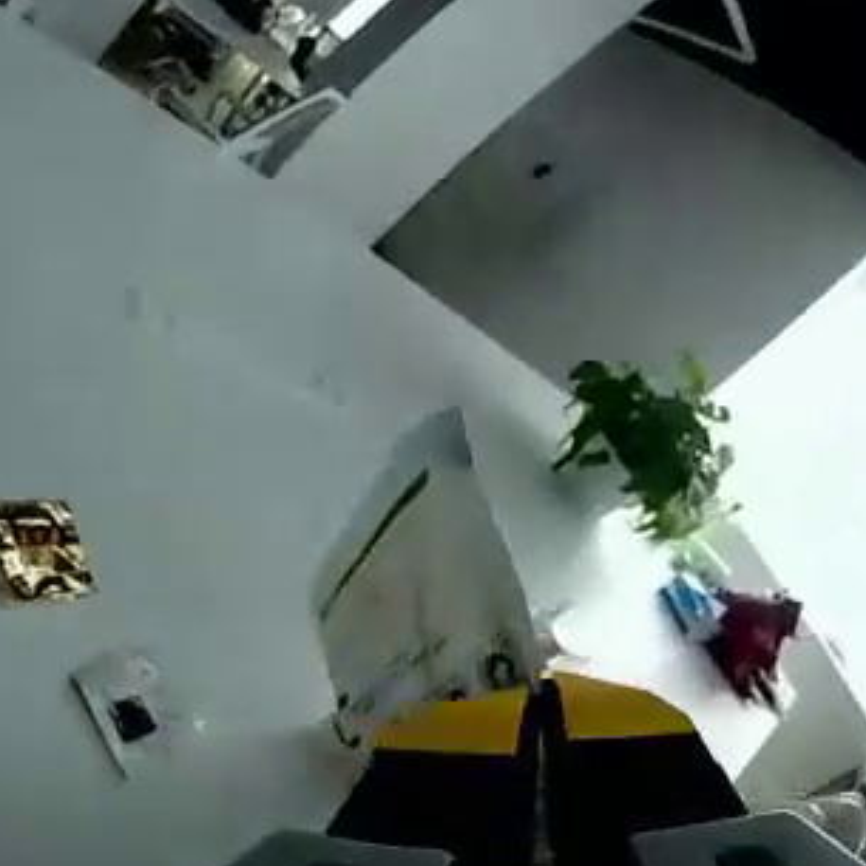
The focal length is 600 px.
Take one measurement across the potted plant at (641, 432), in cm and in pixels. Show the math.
Actual size ≈ 32.3 cm
Opposite edges: (638, 370), (647, 534)
Apparent size = √((647 - 638)² + (534 - 370)²) = 164 px
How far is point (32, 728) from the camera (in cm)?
18.7
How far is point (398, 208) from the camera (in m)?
3.117
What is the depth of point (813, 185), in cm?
259.4
